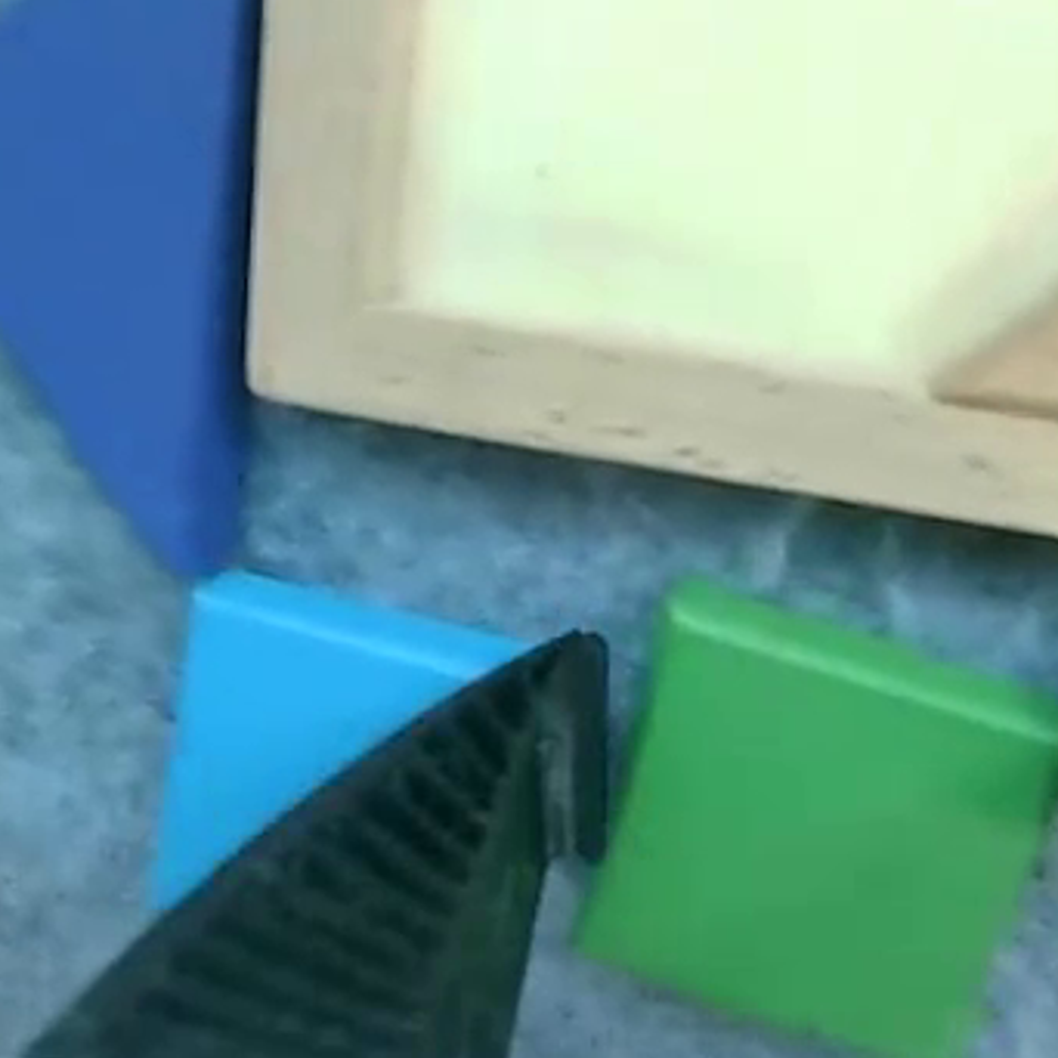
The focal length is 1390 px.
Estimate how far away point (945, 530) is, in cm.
11.8
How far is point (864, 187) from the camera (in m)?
0.11
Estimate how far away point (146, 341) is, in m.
0.12
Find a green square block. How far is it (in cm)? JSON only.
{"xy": [839, 799], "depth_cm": 11.6}
